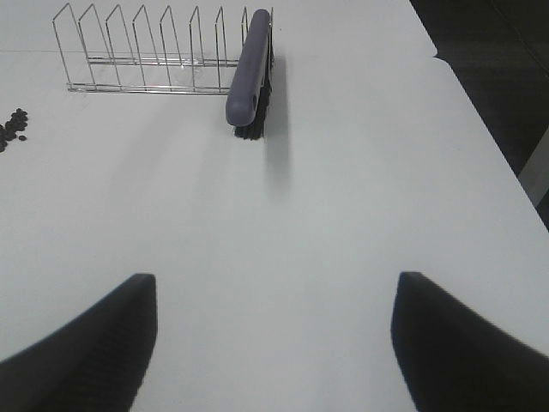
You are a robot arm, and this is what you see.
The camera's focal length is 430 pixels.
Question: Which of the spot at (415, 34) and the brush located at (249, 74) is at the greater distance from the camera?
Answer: the spot at (415, 34)

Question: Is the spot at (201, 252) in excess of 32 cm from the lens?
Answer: yep

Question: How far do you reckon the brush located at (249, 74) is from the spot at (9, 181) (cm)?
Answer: 30.2 cm

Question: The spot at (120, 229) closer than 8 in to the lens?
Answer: nope

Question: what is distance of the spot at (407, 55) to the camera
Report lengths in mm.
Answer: 730 mm

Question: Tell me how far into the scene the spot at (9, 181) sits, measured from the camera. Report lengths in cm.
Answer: 50.0 cm

